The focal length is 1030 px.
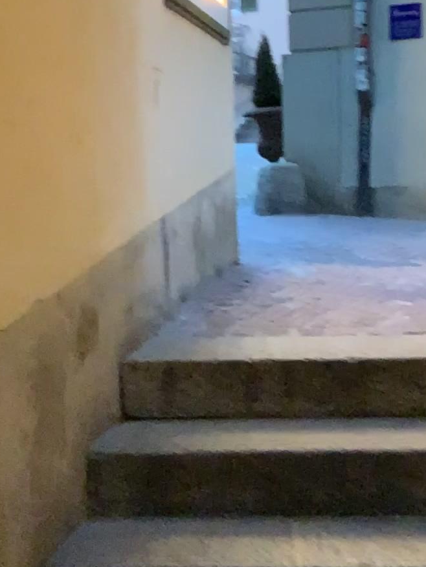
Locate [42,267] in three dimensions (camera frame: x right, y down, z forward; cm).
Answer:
(-37, -3, 231)

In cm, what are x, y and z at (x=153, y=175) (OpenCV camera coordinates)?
(-18, -34, 325)

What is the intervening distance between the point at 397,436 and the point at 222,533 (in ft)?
1.73

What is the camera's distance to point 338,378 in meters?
2.85

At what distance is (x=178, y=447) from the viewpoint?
2621 millimetres

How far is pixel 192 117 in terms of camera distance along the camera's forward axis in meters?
3.69

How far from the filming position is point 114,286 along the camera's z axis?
283 centimetres

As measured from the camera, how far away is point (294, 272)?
169 inches

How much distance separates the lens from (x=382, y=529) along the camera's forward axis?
2.34 m

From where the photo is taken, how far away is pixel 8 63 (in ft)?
6.93

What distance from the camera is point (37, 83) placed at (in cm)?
228

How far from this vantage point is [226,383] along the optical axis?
2900mm

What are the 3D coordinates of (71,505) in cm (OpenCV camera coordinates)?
(-34, 53, 249)
